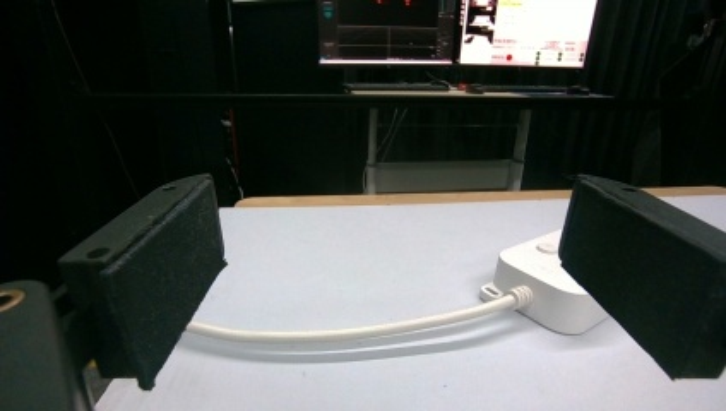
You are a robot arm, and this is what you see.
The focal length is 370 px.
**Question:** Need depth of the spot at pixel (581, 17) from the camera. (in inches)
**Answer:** 66.3 inches

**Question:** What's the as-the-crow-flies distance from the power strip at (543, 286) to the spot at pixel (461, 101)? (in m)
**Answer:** 1.070 meters

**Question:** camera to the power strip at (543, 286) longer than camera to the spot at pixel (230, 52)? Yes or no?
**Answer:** no

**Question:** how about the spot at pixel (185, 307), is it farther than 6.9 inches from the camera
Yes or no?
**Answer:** no

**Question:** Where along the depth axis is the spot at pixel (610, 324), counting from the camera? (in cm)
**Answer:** 24.8 centimeters

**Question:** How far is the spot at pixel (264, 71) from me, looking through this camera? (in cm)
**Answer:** 199.3 centimeters

